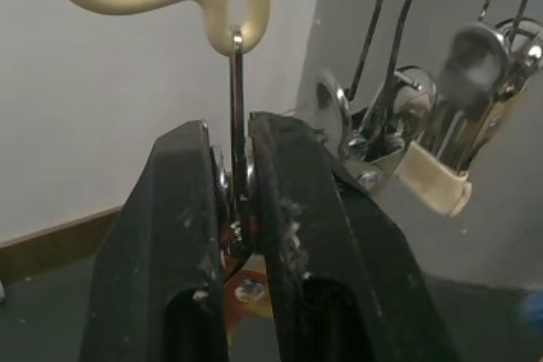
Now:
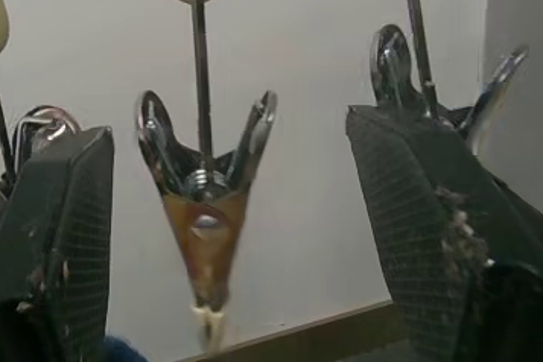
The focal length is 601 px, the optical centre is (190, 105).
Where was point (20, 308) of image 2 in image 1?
on the gripper
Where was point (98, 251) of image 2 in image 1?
on the gripper
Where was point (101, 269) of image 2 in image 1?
on the gripper
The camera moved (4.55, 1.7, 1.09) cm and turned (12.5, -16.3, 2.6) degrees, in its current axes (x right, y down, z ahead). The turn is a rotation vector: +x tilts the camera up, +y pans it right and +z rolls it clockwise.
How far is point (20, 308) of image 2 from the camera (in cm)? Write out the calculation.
In image 1: it moves with the camera, so can't triangulate
Estimated depth ≈ 6.4 cm
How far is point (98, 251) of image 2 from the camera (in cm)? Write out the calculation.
In image 1: it moves with the camera, so can't triangulate
Estimated depth ≈ 8.8 cm
